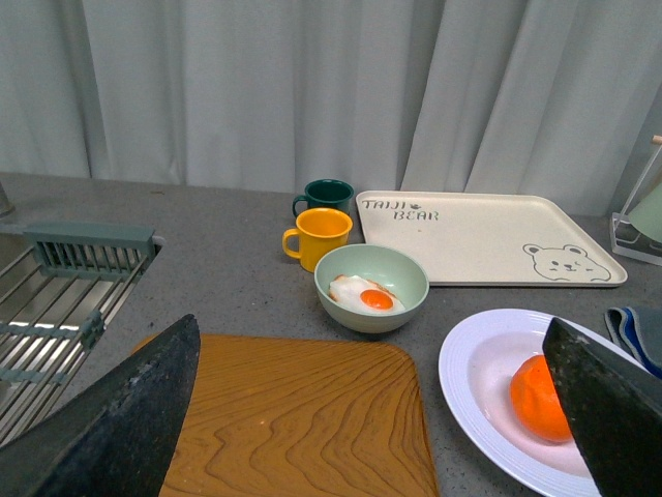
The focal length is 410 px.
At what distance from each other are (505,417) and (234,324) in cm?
30.3

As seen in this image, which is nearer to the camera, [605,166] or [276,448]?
[276,448]

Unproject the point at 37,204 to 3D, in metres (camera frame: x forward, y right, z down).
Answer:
(0.712, -0.509, -0.088)

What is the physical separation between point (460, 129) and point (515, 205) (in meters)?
0.182

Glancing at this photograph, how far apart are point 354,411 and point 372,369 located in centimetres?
5.6

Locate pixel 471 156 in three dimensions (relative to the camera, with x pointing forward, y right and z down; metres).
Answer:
(0.740, 0.253, -0.176)

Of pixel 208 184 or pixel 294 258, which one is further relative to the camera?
pixel 208 184

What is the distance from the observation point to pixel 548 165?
0.732 metres

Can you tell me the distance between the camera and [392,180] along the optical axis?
2.472 feet

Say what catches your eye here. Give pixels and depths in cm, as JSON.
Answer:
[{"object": "plate", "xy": [465, 362], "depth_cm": 41.7}, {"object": "pale curtain", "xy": [311, 93], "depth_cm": 68.7}, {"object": "sink", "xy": [52, 312], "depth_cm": 58.7}, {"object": "wooden board", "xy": [301, 415], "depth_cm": 37.3}]

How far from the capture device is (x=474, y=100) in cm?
67.9

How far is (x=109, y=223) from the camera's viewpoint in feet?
2.199

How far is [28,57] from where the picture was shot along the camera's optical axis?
0.673m

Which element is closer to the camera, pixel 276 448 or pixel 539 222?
pixel 276 448

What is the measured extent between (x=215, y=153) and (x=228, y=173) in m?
0.042

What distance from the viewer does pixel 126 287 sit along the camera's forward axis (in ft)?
1.923

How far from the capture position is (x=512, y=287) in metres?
0.575

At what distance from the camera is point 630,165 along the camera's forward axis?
2.353 ft
